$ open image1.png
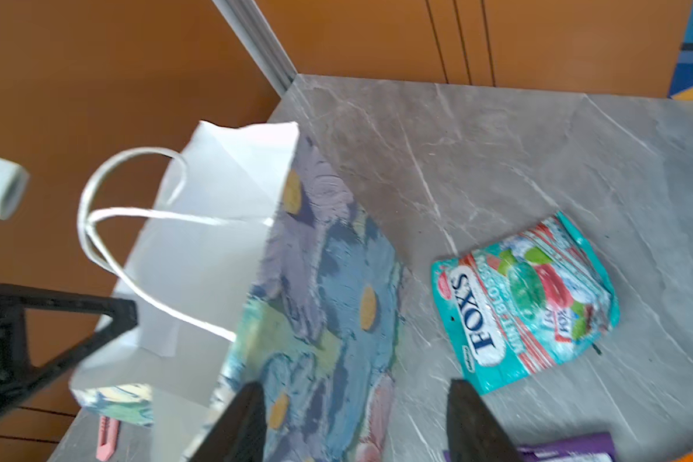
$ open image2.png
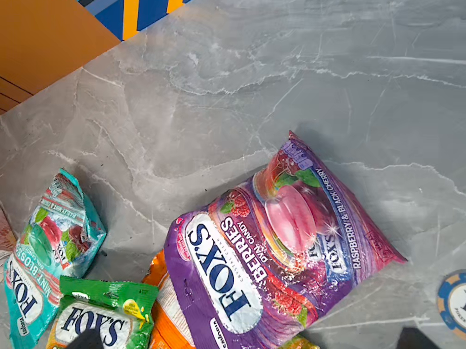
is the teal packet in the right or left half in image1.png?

right

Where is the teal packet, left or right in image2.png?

left

